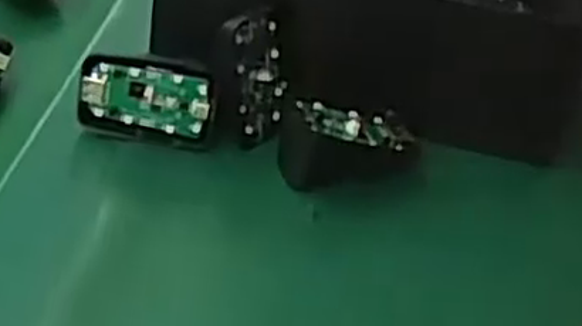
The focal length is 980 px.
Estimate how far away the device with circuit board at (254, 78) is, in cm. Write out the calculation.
Edge pixels: (248, 12), (253, 146)
Actual size: about 7.2 cm
Apparent size = sqrt((253 - 248)^2 + (146 - 12)^2) = 134 px
Depth = focal length * actual size / apparent size = 980 * 7.2 / 134 = 52.7 cm
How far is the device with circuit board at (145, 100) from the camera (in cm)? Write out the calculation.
Edge pixels: (77, 87), (214, 108)
Actual size: about 7.3 cm
Apparent size = sqrt((214 - 77)^2 + (108 - 87)^2) = 139 px
Depth = focal length * actual size / apparent size = 980 * 7.3 / 139 = 51.5 cm
